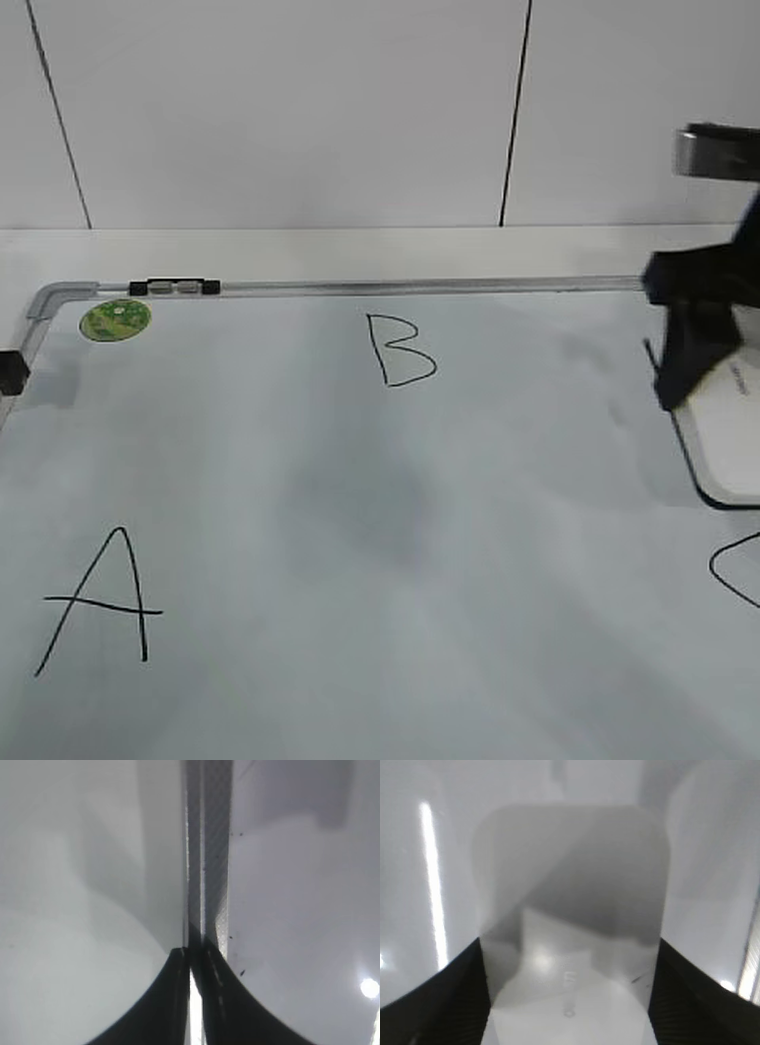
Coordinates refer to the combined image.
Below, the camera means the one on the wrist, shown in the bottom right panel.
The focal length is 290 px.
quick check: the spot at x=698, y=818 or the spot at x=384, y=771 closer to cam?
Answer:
The spot at x=698, y=818
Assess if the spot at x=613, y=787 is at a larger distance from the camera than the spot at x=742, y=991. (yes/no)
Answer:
No
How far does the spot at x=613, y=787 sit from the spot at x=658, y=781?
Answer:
28 mm
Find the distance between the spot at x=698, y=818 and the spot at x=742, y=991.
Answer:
143 mm
